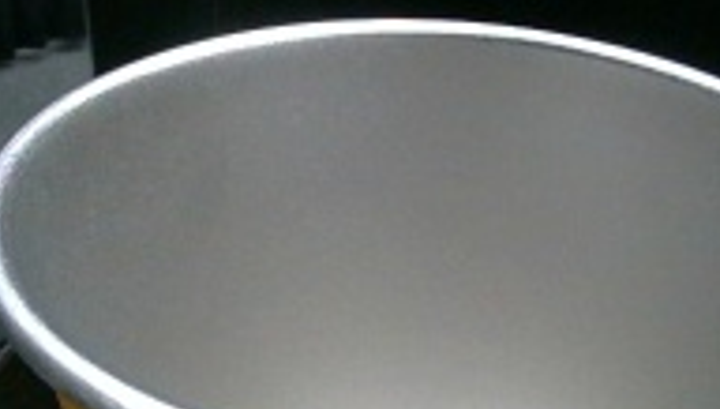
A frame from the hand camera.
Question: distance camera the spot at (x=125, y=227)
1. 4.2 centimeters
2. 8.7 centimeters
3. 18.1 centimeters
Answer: 2

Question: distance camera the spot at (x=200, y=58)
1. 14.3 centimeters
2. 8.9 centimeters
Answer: 2

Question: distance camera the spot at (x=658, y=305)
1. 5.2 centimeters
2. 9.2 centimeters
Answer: 2

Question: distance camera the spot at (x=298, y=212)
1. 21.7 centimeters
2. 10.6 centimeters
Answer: 2

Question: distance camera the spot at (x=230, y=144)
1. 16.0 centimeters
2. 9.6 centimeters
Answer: 2

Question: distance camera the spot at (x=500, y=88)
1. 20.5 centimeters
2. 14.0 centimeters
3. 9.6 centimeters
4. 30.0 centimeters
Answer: 3

